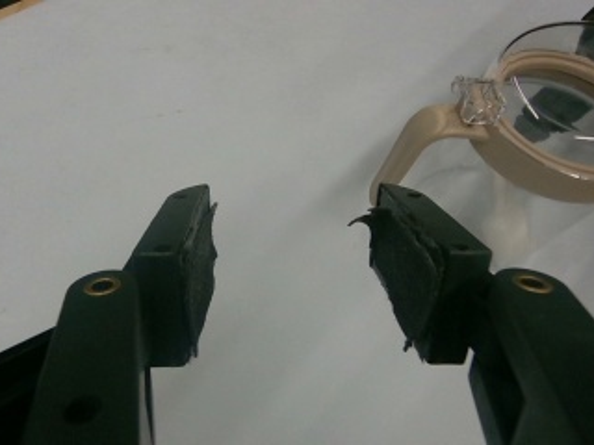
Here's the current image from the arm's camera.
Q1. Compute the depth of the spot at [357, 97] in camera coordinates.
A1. 32 cm

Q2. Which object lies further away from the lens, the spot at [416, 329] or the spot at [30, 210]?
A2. the spot at [30, 210]

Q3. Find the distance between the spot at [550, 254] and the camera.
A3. 26 cm

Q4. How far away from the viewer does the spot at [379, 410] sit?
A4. 20 cm

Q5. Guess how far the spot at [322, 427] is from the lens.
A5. 19 cm

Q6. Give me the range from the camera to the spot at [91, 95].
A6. 28 cm

